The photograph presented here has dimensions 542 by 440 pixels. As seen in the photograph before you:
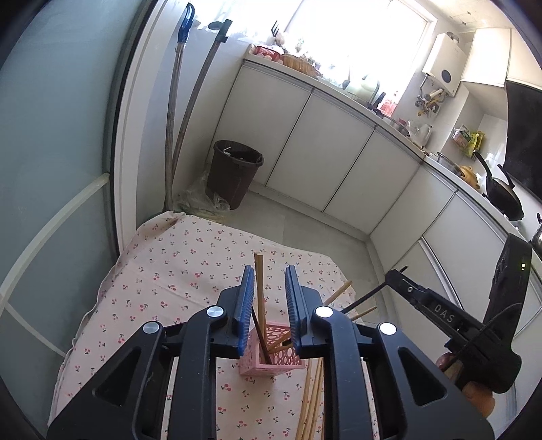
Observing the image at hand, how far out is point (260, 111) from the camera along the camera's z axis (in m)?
1.006

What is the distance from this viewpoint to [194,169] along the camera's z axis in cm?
102.3

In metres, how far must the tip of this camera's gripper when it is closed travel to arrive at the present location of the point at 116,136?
0.288

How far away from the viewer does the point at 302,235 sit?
46.74 inches

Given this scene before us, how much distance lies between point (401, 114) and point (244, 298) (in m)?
1.875

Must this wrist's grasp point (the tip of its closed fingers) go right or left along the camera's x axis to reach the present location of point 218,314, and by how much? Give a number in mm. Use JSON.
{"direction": "left", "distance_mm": 21}

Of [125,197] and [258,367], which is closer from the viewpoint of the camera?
[258,367]

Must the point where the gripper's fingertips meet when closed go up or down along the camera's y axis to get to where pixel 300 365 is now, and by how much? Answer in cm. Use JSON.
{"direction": "down", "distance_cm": 17.6}

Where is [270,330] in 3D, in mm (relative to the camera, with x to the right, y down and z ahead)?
(0, 176, 303)

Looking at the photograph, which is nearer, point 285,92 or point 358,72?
point 285,92

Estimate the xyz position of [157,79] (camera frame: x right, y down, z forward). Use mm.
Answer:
(-273, -342, 363)

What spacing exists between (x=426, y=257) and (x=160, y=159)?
3.960 ft

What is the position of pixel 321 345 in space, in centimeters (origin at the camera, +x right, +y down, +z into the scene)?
(1.9, 4.7, 6.7)

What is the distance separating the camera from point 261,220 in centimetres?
113.5

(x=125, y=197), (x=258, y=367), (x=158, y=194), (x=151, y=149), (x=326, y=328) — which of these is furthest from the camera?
(x=158, y=194)

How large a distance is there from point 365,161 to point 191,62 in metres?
1.017

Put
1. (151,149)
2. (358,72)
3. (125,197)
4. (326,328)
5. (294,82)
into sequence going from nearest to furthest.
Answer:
1. (326,328)
2. (125,197)
3. (151,149)
4. (294,82)
5. (358,72)

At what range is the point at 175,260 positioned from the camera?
41.9cm

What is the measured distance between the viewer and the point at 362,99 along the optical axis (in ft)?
4.029

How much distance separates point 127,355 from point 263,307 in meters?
0.233

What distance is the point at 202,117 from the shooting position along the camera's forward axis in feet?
2.713

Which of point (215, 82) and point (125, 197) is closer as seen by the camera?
point (125, 197)

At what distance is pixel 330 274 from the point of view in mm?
586

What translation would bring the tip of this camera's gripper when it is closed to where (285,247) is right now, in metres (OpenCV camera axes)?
(0.040, 0.041, 0.463)

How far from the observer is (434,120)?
4.080ft

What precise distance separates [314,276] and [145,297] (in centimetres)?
42.3

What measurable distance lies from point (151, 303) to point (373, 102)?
1.703 meters
